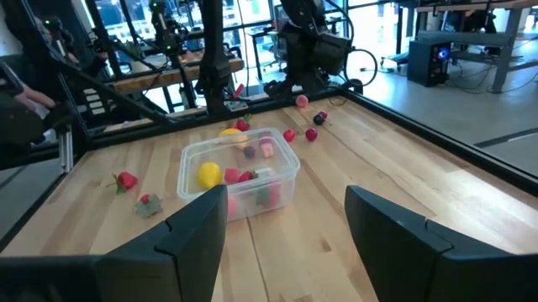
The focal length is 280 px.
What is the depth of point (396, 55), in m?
3.62
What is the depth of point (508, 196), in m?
0.35
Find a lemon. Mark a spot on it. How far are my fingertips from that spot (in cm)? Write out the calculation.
Where the fingertips would meet: pixel (294, 198), depth ≈ 10.9 cm
Lemon: pixel (210, 174), depth ≈ 45.0 cm
Ahead = object depth − fingertip depth = 45.0 − 10.9 = 34.1 cm
Right of the fingertips ≈ -10.5 cm
Down from the fingertips ≈ 2.0 cm
Total distance = √(ahead² + right² + down²) = √(34.1² + (-10.5)² + 2.0²) = 35.7 cm
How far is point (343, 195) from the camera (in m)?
0.41
